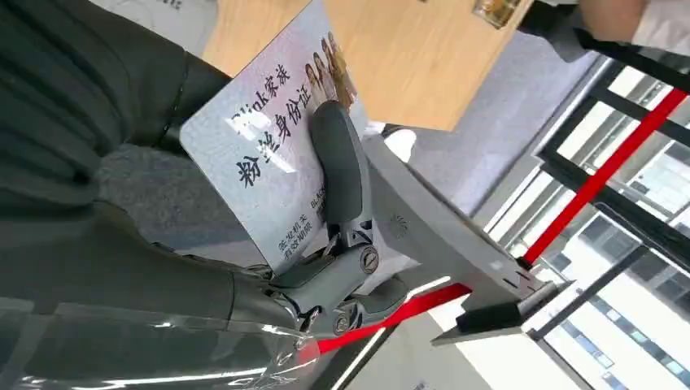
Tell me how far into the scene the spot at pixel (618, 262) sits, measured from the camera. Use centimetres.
289.0 centimetres
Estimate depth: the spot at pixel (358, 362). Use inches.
140.0 inches
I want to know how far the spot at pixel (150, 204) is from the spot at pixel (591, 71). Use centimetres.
315.5 centimetres
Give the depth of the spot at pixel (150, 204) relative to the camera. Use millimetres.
1254 millimetres
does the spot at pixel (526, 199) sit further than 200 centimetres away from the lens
yes
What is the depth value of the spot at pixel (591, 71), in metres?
2.712 metres
